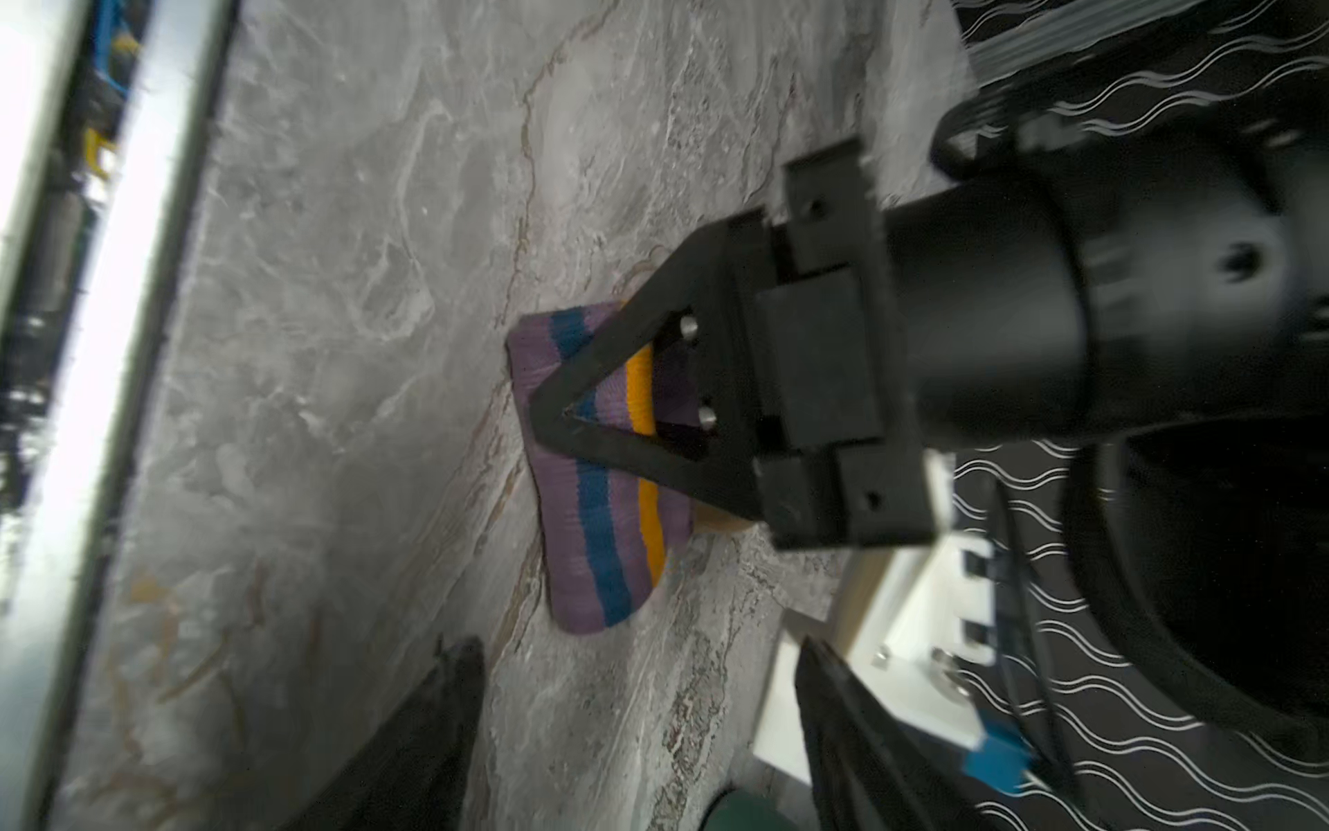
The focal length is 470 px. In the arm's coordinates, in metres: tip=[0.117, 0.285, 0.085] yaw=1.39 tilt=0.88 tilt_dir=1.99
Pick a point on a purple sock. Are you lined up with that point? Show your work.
Purple sock: pixel (599, 504)
Going straight down, the gripper lands at: (469, 575)
Error right in the image ≈ 0.029 m
Error up in the image ≈ 0.021 m
Image right, in the arm's axes = (cos(yaw), sin(yaw)) = (cos(1.39), sin(1.39)) = (0.180, 0.984)
Image up, in the arm's axes = (-sin(yaw), cos(yaw)) = (-0.984, 0.180)
Move = error right × image right + error up × image up = 0.029 × (0.180, 0.984) + 0.021 × (-0.984, 0.180) = (-0.015, 0.032) m
Target = tip + move = (0.117, 0.285) + (-0.015, 0.032) = (0.102, 0.317) m
Distance to move = √((-0.015)² + 0.032²) = 0.035 m
Lined up (within 0.02 m)? 0.035 ≥ 0.02, so no
